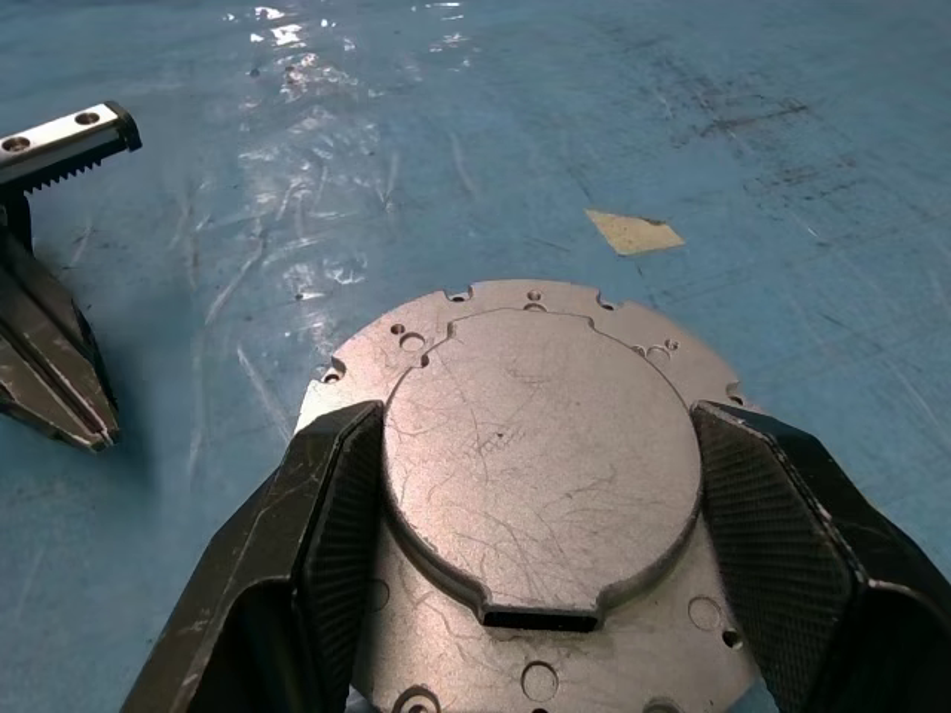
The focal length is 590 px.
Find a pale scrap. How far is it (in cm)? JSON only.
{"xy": [630, 230], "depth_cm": 22.2}
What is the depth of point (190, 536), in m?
0.147
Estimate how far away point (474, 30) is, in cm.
34.9
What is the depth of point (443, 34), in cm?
34.7
